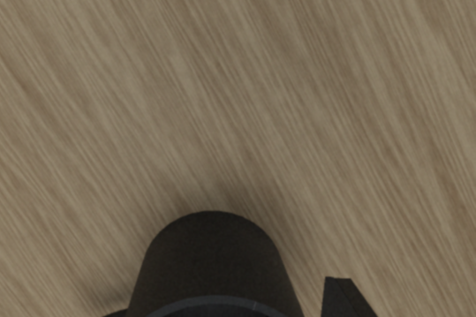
Looking at this frame, should the TCP go left to align with point [411, 106]?
No
Looking at this frame, should the TCP go left to align with point [216, 65]?
No
Robot, how far forward along the gripper's pointing direction is point [411, 106] from your fingertips? (Unit: centimetres)
10.6 cm forward.
How far in front of the tool tip does point [216, 65] sit along the tool axis, ignoring sideways offset? (Unit: centimetres)
10.7 cm from the fingertips.
